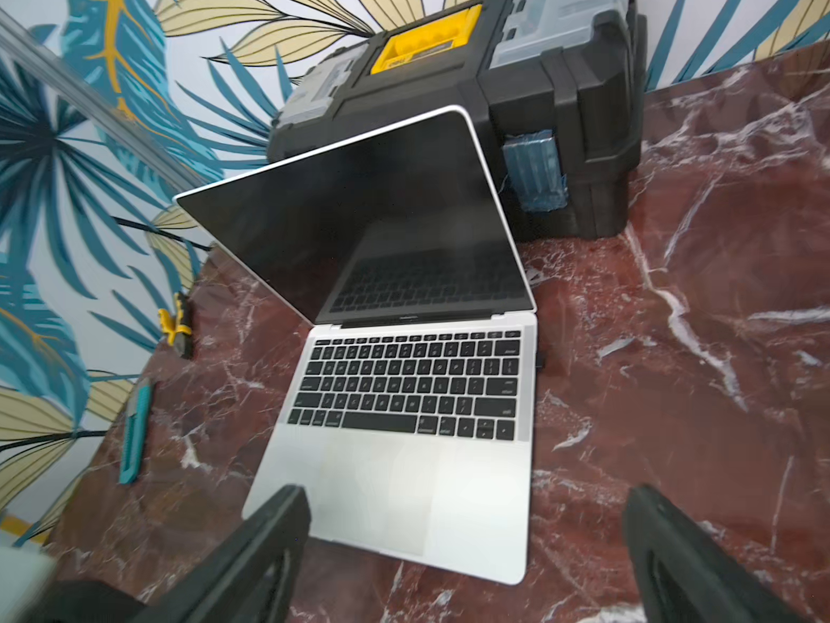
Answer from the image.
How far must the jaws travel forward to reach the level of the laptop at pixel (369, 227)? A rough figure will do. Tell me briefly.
Roughly 24 centimeters ahead of the tips.
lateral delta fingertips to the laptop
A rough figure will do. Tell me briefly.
Probably 9 centimeters left.
